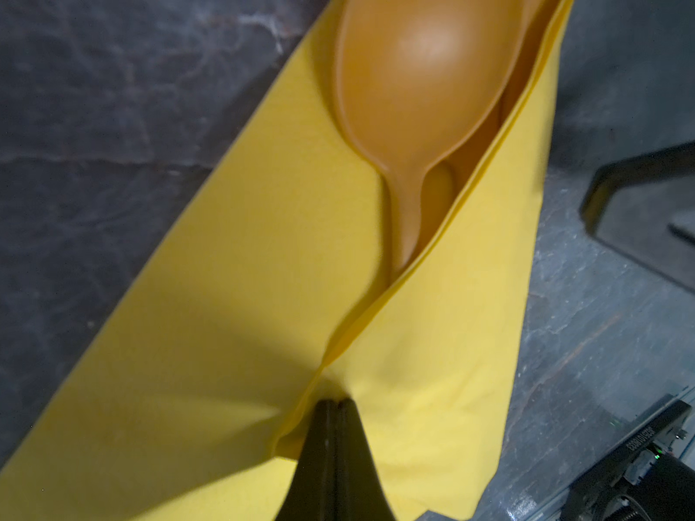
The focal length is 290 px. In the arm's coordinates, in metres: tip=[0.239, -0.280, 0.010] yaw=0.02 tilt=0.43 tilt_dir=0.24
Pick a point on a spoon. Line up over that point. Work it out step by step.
Spoon: pixel (425, 60)
Spot straight below the gripper: (330, 420)
Gap right in the image ≈ 0.019 m
Gap up in the image ≈ 0.094 m
Image right, in the arm's axes = (cos(yaw), sin(yaw)) = (cos(0.02), sin(0.02)) = (1.000, 0.020)
Image up, in the arm's axes = (-sin(yaw), cos(yaw)) = (-0.020, 1.000)
Move = gap right * image right + gap up * image up = 0.019 * (1.000, 0.020) + 0.094 * (-0.020, 1.000) = (0.017, 0.094) m
Goal = tip + move = (0.239, -0.280) + (0.017, 0.094) = (0.256, -0.186) m
Distance to move = sqrt(0.017^2 + 0.094^2) = 0.096 m
Lined up before moving (within 0.02 m)? 0.096 >= 0.02, so no
